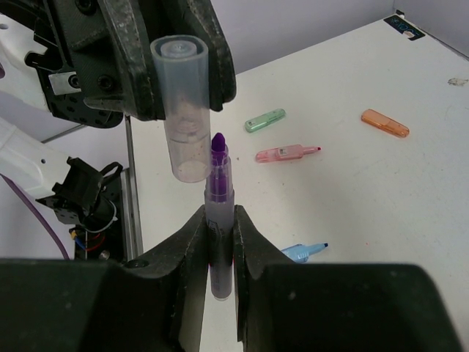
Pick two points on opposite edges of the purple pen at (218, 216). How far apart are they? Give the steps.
True span ≈ 1.1 cm
Edge pixels: (206, 217), (233, 215)
Span in pixels = √((233 - 206)² + (217 - 215)²) = 27 px
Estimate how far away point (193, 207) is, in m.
0.516
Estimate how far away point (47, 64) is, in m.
0.217
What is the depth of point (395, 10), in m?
0.721
